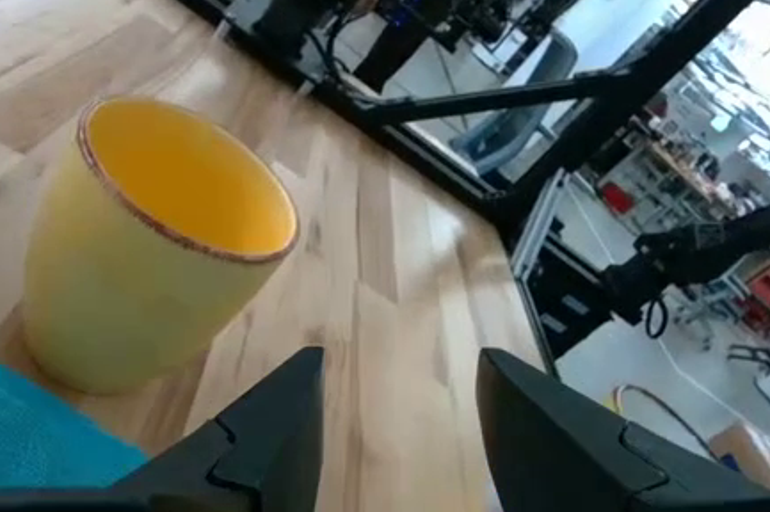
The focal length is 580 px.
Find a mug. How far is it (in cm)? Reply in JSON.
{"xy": [123, 288], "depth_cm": 19.5}
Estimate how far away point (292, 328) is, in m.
0.368
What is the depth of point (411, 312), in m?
0.479
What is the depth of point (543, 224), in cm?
74.7
